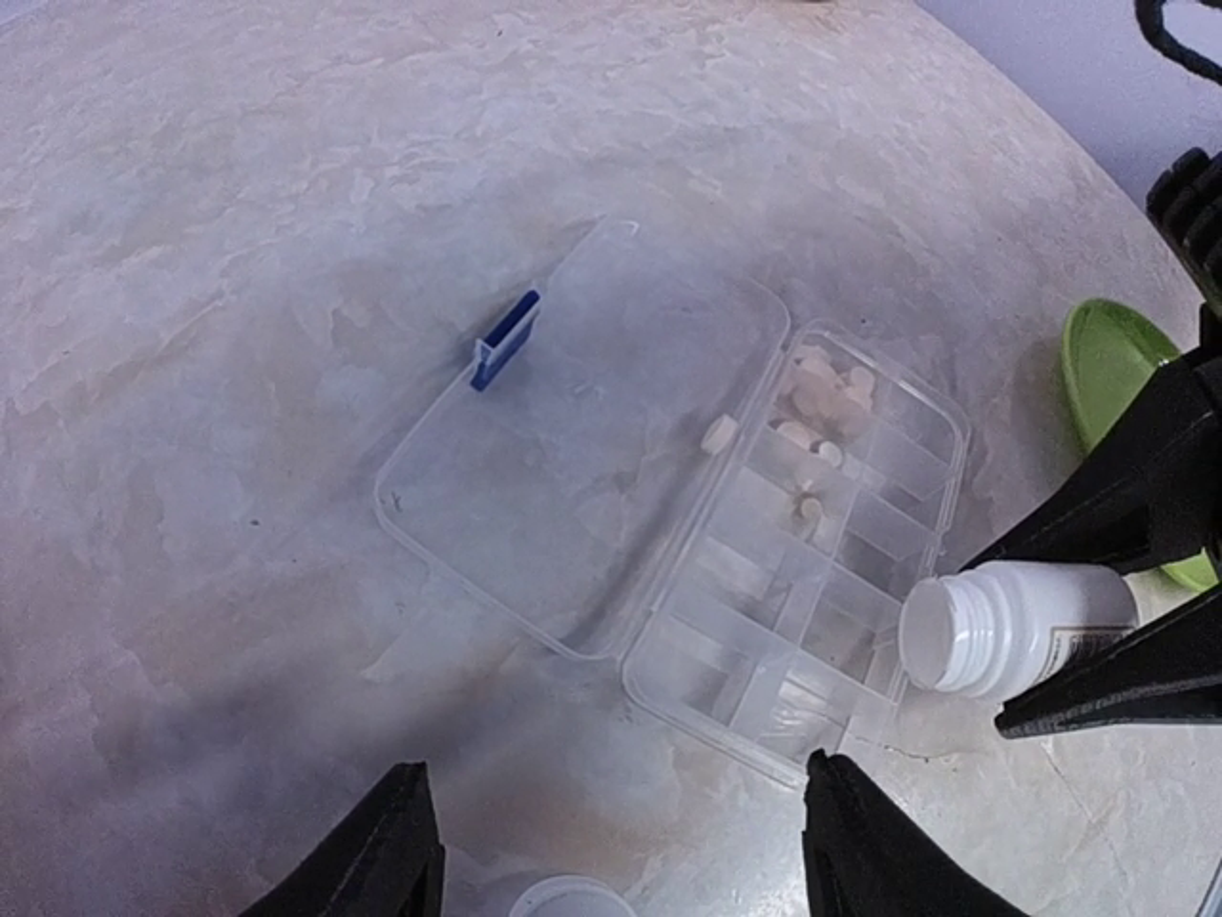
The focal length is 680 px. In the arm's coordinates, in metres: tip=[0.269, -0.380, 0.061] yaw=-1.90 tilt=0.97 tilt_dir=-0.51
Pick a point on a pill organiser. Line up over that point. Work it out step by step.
Pill organiser: pixel (745, 568)
Spot straight below the gripper: (563, 793)
Offset right in the image ~ 0.048 m
Offset up in the image ~ 0.057 m
Image right, in the arm's axes = (cos(yaw), sin(yaw)) = (cos(-1.90), sin(-1.90)) = (-0.323, -0.946)
Image up, in the arm's axes = (-sin(yaw), cos(yaw)) = (0.946, -0.323)
Move = offset right * image right + offset up * image up = 0.048 * (-0.323, -0.946) + 0.057 * (0.946, -0.323) = (0.038, -0.064) m
Goal = tip + move = (0.269, -0.380) + (0.038, -0.064) = (0.307, -0.444) m
Length of the move = sqrt(0.038**2 + (-0.064)**2) = 0.074 m
Lined up before the move (within 0.02 m)? 0.074 >= 0.02, so no
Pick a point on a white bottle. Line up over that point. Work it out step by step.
White bottle: pixel (986, 631)
Spot straight below the gripper: (563, 793)
Offset right in the image ~ 0.078 m
Offset up in the image ~ 0.025 m
Image right, in the arm's axes = (cos(yaw), sin(yaw)) = (cos(-1.90), sin(-1.90)) = (-0.323, -0.946)
Image up, in the arm's axes = (-sin(yaw), cos(yaw)) = (0.946, -0.323)
Move = offset right * image right + offset up * image up = 0.078 * (-0.323, -0.946) + 0.025 * (0.946, -0.323) = (-0.002, -0.082) m
Goal = tip + move = (0.269, -0.380) + (-0.002, -0.082) = (0.267, -0.462) m
Length of the move = sqrt((-0.002)**2 + (-0.082)**2) = 0.082 m
Lined up before the move (within 0.02 m)? 0.082 >= 0.02, so no
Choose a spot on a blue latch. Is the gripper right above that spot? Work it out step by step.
Blue latch: pixel (493, 352)
Spot straight below the gripper: (563, 793)
Offset right in the image ~ -0.022 m
Offset up in the image ~ 0.108 m
Image right, in the arm's axes = (cos(yaw), sin(yaw)) = (cos(-1.90), sin(-1.90)) = (-0.323, -0.946)
Image up, in the arm's axes = (-sin(yaw), cos(yaw)) = (0.946, -0.323)
Move = offset right * image right + offset up * image up = -0.022 * (-0.323, -0.946) + 0.108 * (0.946, -0.323) = (0.109, -0.014) m
Goal = tip + move = (0.269, -0.380) + (0.109, -0.014) = (0.378, -0.394) m
Length of the move = sqrt(0.109**2 + (-0.014)**2) = 0.110 m
Lined up (within 0.02 m)? 0.110 >= 0.02, so no
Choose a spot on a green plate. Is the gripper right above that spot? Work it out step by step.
Green plate: pixel (1114, 348)
Spot straight below the gripper: (563, 793)
Offset right in the image ~ 0.261 m
Offset up in the image ~ 0.165 m
Image right, in the arm's axes = (cos(yaw), sin(yaw)) = (cos(-1.90), sin(-1.90)) = (-0.323, -0.946)
Image up, in the arm's axes = (-sin(yaw), cos(yaw)) = (0.946, -0.323)
Move = offset right * image right + offset up * image up = 0.261 * (-0.323, -0.946) + 0.165 * (0.946, -0.323) = (0.072, -0.300) m
Goal = tip + move = (0.269, -0.380) + (0.072, -0.300) = (0.341, -0.680) m
Length of the move = sqrt(0.072**2 + (-0.300)**2) = 0.309 m
Lined up (within 0.02 m)? 0.309 >= 0.02, so no
